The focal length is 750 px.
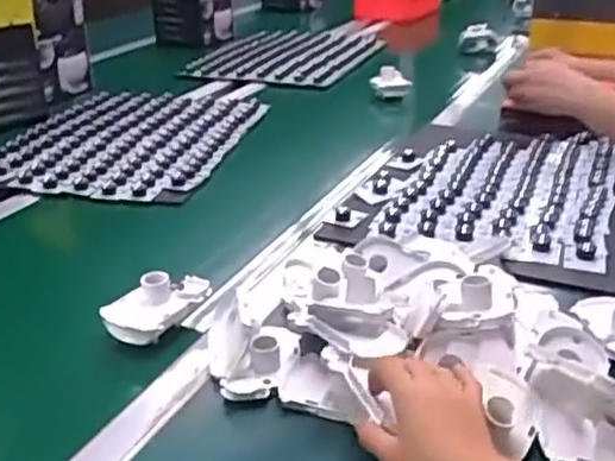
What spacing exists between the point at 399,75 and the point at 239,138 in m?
0.330

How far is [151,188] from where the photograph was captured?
40.26 inches

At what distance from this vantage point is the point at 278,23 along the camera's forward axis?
2.108 m

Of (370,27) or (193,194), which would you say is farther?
(370,27)

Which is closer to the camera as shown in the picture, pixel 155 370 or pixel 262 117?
pixel 155 370

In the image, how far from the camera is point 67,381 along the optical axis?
1.037 metres

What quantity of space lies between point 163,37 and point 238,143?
74.6 centimetres

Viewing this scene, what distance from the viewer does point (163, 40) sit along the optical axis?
72.57 inches

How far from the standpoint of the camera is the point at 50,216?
1024 millimetres

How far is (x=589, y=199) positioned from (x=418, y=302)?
0.357 metres

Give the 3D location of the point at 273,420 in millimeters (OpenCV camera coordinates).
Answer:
(-29, 159, 628)

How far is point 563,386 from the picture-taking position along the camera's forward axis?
0.592 meters

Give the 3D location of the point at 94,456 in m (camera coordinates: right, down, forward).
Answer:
(-0.163, 0.174, 0.575)

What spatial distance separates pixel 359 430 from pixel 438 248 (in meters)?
0.301

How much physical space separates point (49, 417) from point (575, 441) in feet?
2.413

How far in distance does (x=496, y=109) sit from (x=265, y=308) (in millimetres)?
636

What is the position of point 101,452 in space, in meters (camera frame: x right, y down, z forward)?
(-0.159, 0.171, 0.579)

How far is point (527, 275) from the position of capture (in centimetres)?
81.6

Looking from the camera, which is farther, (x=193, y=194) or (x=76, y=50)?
(x=76, y=50)

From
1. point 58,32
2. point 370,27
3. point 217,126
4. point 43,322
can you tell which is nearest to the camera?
point 43,322

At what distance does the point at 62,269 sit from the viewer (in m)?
1.038

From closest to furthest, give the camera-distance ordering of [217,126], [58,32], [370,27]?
[217,126], [58,32], [370,27]

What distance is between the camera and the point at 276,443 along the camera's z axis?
24.01 inches
